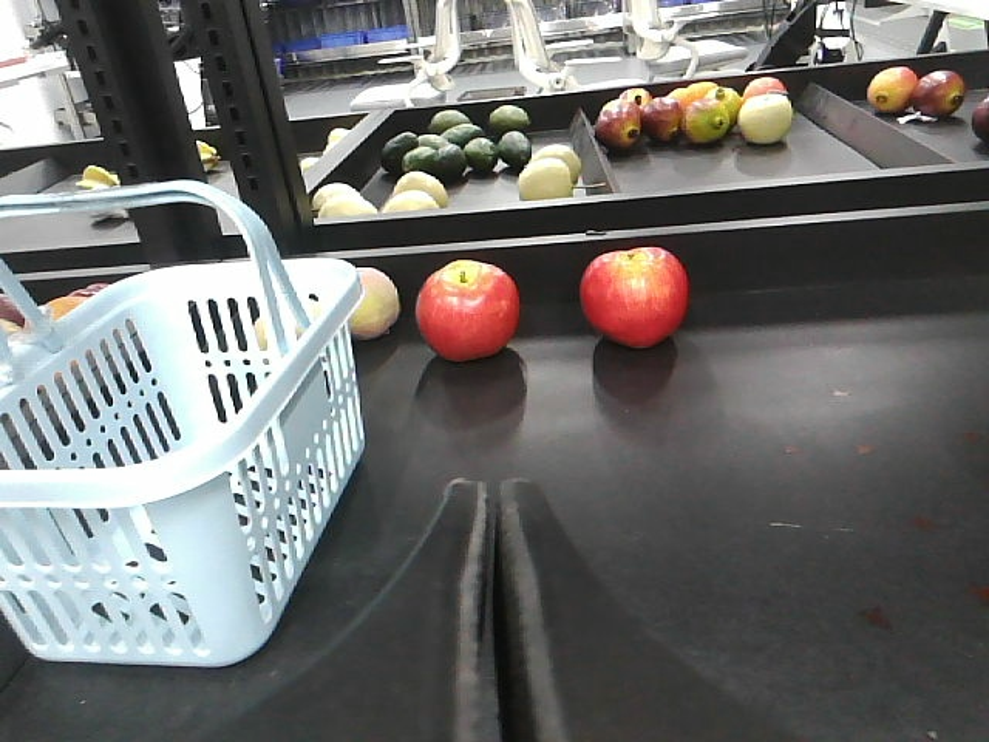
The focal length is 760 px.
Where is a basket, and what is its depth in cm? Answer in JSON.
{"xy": [112, 486], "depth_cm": 33.9}
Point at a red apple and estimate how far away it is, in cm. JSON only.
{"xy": [469, 300], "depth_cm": 68.1}
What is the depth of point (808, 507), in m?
0.491
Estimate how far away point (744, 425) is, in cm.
58.0
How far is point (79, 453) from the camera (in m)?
0.517
